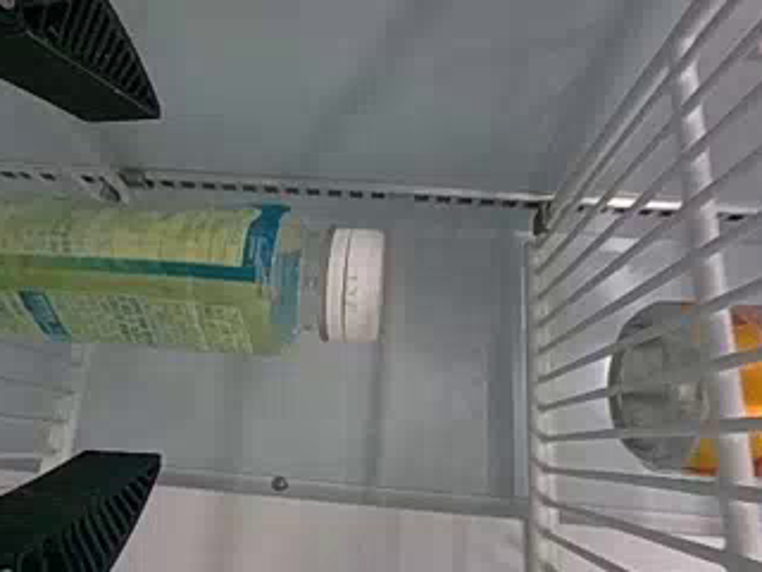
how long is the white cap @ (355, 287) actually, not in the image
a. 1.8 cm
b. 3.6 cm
b.
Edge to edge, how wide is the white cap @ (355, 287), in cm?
1.8 cm.
